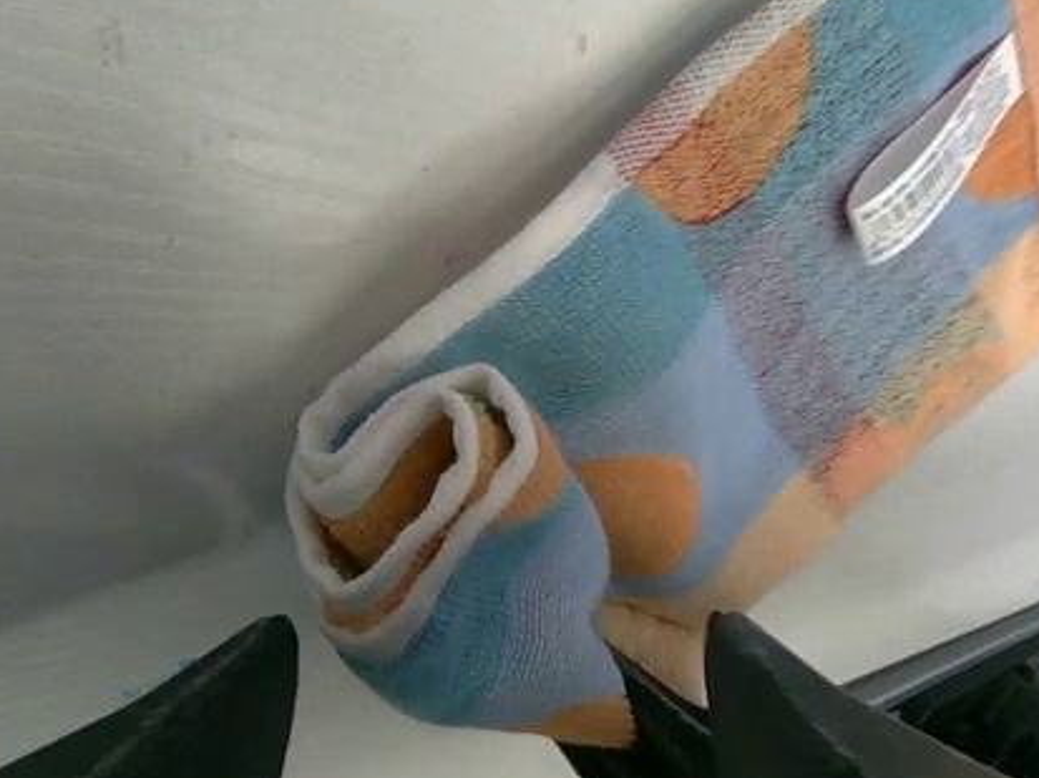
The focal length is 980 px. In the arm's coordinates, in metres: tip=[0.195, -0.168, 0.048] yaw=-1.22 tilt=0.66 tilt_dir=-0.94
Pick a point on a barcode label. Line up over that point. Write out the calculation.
Barcode label: pixel (906, 187)
Spot straight below the gripper: (489, 608)
Offset right in the image ≈ 0.112 m
Offset up in the image ≈ 0.035 m
Image right, in the arm's axes = (cos(yaw), sin(yaw)) = (cos(-1.22), sin(-1.22)) = (0.344, -0.939)
Image up, in the arm's axes = (-sin(yaw), cos(yaw)) = (0.939, 0.344)
Move = offset right × image right + offset up × image up = 0.112 × (0.344, -0.939) + 0.035 × (0.939, 0.344) = (0.071, -0.093) m
Goal = tip + move = (0.195, -0.168) + (0.071, -0.093) = (0.266, -0.261) m
Distance to move = √(0.071² + (-0.093)²) = 0.117 m
Lined up already (within 0.02 m)? 0.117 ≥ 0.02, so no
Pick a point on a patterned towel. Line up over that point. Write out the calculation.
Patterned towel: pixel (622, 429)
Spot straight below the gripper: (489, 608)
Offset right in the image ≈ 0.042 m
Offset up in the image ≈ 0.004 m
Image right, in the arm's axes = (cos(yaw), sin(yaw)) = (cos(-1.22), sin(-1.22)) = (0.344, -0.939)
Image up, in the arm's axes = (-sin(yaw), cos(yaw)) = (0.939, 0.344)
Move = offset right × image right + offset up × image up = 0.042 × (0.344, -0.939) + 0.004 × (0.939, 0.344) = (0.018, -0.038) m
Goal = tip + move = (0.195, -0.168) + (0.018, -0.038) = (0.213, -0.206) m
Distance to move = √(0.018² + (-0.038)²) = 0.042 m
Lined up already (within 0.02 m)? 0.042 ≥ 0.02, so no
